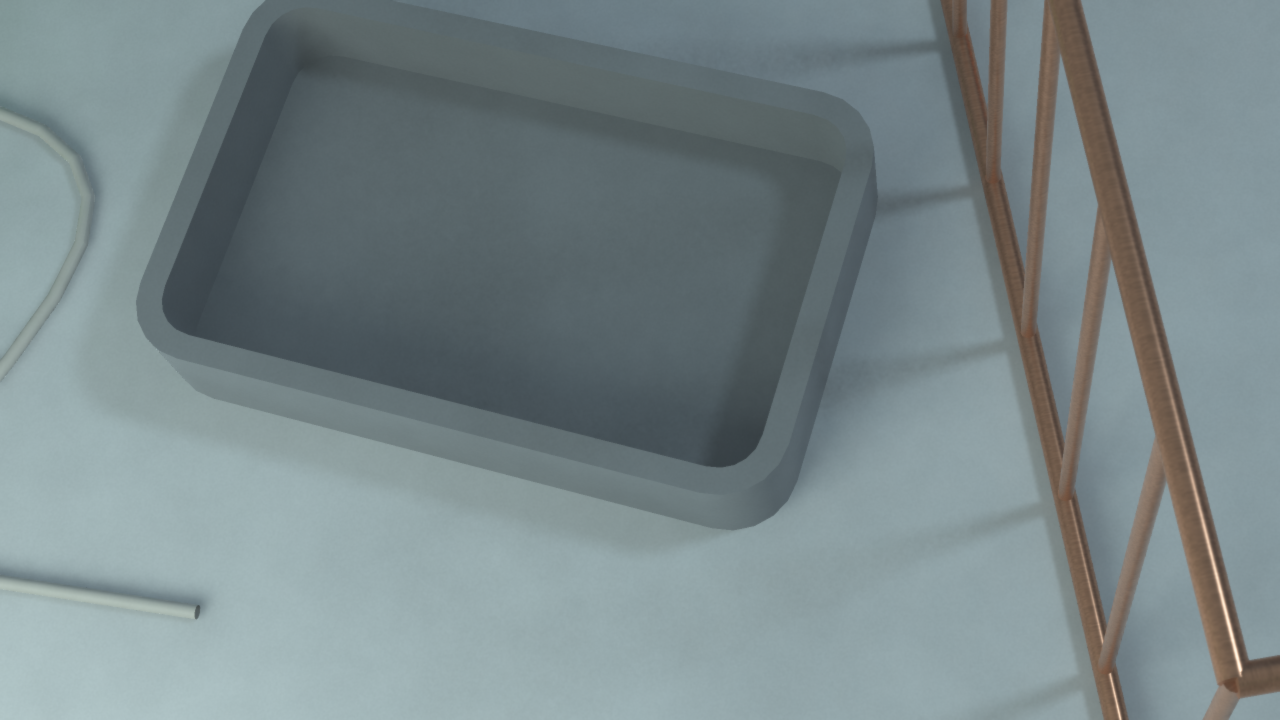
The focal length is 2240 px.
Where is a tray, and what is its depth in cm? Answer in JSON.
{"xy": [518, 253], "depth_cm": 61.8}
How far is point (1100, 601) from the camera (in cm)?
56.0
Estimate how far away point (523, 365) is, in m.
0.606
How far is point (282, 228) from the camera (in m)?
0.631
